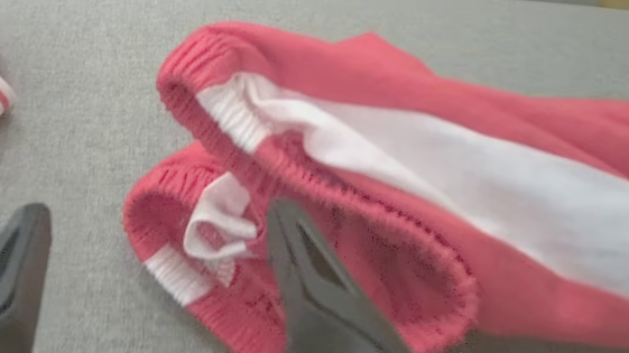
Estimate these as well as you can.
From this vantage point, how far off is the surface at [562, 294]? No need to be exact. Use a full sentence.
The distance between the lens and the surface at [562, 294] is 0.15 m.

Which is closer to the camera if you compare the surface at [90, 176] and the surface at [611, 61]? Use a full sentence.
Between the surface at [90, 176] and the surface at [611, 61], the one closer to the camera is the surface at [90, 176].

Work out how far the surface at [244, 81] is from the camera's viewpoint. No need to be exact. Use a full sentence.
The surface at [244, 81] sits 0.14 m from the camera.

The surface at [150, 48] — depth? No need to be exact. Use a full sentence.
The distance from the camera to the surface at [150, 48] is 0.28 m.

